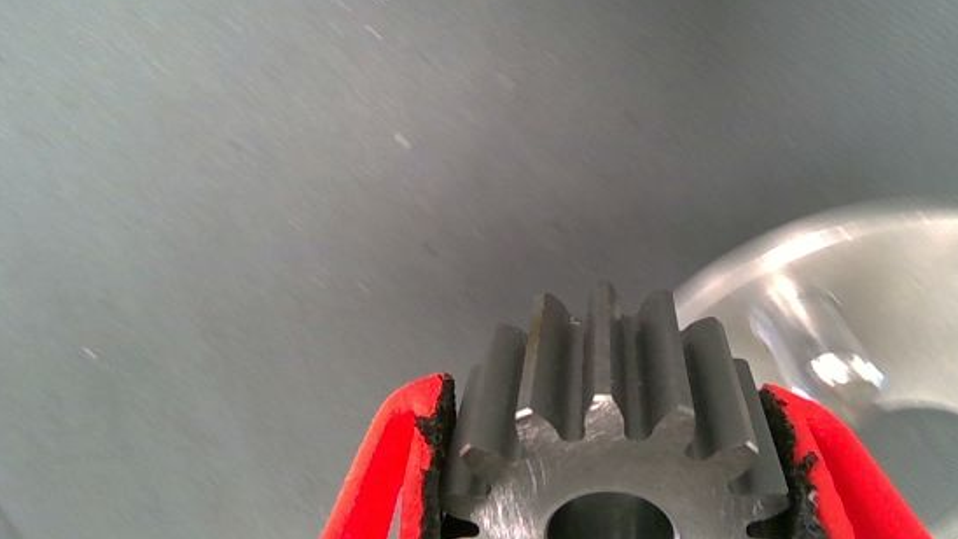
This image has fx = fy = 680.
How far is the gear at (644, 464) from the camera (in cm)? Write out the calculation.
Actual size ≈ 3.8 cm
Edges: (447, 470), (776, 461)
Size in pixels = √((776 - 447)² + (470 - 461)²) = 329 px
Depth = focal length × actual size / size in pixels = 680 × 3.8 / 329 = 7.9 cm
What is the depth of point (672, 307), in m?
0.09
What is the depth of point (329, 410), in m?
0.16
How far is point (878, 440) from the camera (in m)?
0.15
